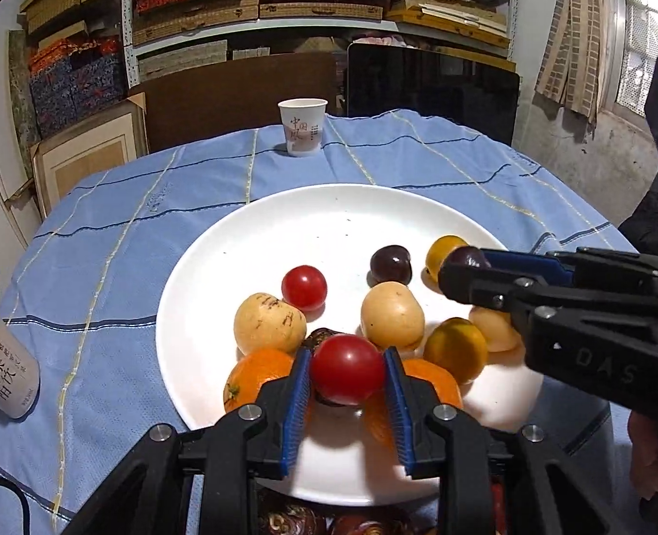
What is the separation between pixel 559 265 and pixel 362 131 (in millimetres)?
490

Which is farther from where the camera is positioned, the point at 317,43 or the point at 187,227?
the point at 317,43

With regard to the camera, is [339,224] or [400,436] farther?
[339,224]

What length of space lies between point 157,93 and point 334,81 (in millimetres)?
756

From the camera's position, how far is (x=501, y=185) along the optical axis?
361 mm

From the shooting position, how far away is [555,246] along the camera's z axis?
0.240 meters

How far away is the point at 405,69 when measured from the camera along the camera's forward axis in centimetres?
105.5

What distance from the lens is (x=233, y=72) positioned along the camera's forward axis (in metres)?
0.988

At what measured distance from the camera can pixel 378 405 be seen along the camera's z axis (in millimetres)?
121

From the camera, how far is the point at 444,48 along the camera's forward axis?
1.092 meters

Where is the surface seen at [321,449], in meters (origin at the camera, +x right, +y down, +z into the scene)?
(-0.005, 0.092, 0.132)

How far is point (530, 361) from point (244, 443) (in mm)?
81

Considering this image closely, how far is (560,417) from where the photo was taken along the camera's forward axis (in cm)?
13.5

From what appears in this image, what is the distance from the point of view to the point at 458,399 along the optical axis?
0.117 meters

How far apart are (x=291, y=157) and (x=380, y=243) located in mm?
252

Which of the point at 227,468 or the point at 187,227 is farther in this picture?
the point at 187,227

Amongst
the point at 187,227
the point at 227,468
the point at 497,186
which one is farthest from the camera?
the point at 497,186

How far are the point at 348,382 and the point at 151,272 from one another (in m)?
0.226

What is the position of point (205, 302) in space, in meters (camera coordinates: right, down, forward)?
(-0.087, 0.023, 0.195)

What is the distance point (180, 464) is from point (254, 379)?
0.061 metres

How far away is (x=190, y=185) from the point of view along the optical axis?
0.378m

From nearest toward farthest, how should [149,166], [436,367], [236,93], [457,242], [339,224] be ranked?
1. [436,367]
2. [457,242]
3. [339,224]
4. [149,166]
5. [236,93]

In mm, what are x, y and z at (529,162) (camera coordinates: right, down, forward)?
(368, -201, 437)
